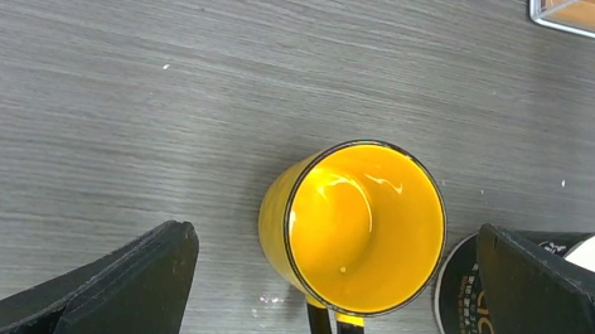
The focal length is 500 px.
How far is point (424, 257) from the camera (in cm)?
26.6
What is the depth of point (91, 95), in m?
0.282
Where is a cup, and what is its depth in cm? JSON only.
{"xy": [352, 219], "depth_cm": 32.6}
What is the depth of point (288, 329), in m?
0.314
